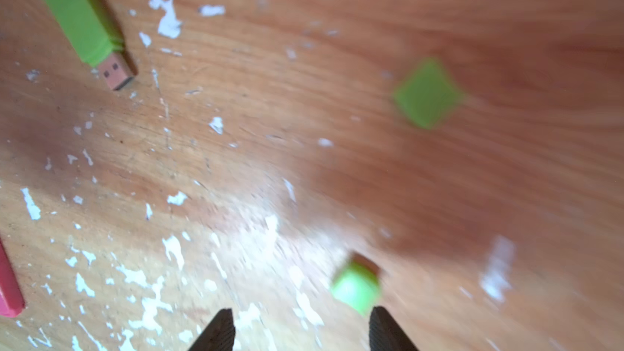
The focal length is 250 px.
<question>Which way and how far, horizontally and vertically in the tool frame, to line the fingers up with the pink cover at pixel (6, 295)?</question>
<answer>left by 202 mm, then down by 54 mm</answer>
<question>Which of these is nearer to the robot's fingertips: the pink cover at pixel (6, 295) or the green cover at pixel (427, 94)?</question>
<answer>green cover</answer>
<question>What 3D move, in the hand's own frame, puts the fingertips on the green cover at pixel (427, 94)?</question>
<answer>right by 44 mm, then up by 74 mm, then forward by 30 mm</answer>
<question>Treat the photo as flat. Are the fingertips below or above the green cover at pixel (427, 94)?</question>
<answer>below</answer>
